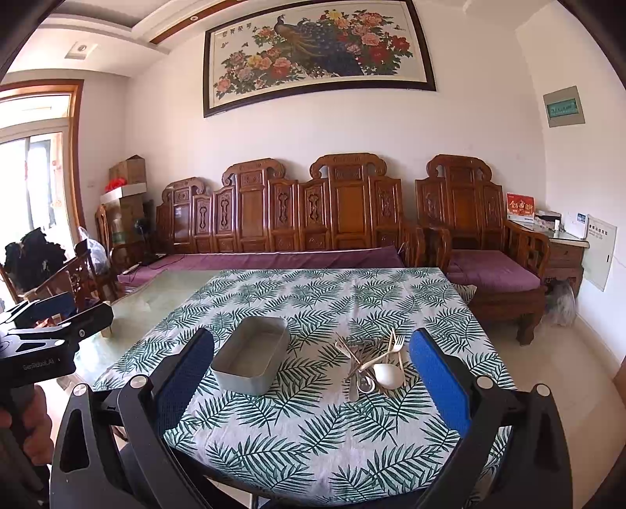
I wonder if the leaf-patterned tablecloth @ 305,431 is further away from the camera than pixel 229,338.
no
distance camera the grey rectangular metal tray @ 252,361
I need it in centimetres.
About 50.7 cm from the camera.
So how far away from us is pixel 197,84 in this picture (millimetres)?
Maybe 1508 mm.
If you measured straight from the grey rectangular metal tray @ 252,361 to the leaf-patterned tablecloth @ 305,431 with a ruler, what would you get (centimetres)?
22.2 cm or so.
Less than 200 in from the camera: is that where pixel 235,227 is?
yes
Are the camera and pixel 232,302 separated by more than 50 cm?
yes
